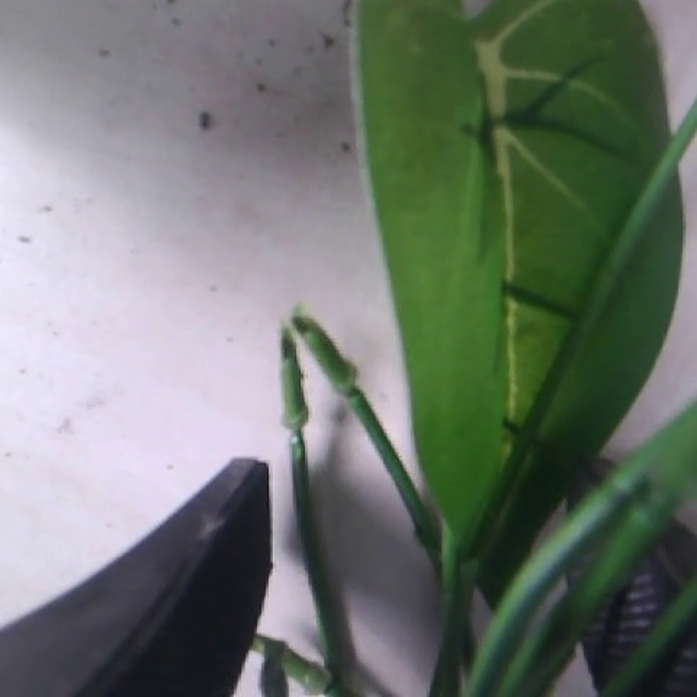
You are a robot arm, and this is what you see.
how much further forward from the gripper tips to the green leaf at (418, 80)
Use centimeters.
0.6 centimeters.
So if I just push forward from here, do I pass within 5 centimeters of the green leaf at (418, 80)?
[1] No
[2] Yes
[1]
